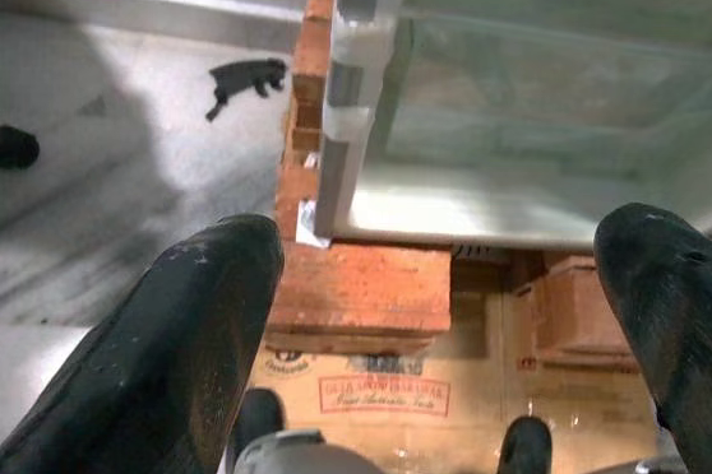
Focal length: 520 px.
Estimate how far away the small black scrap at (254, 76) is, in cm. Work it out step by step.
True size ≈ 12.4 cm
Opposite edges: (215, 94), (283, 63)
Size in the image = √((283 - 215)² + (94 - 63)²) = 75 px
Depth = focal length × true size / size in the image = 520 × 12.4 / 75 = 86.0 cm
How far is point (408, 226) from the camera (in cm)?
55.1
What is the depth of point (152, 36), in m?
0.844
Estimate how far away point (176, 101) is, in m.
0.809
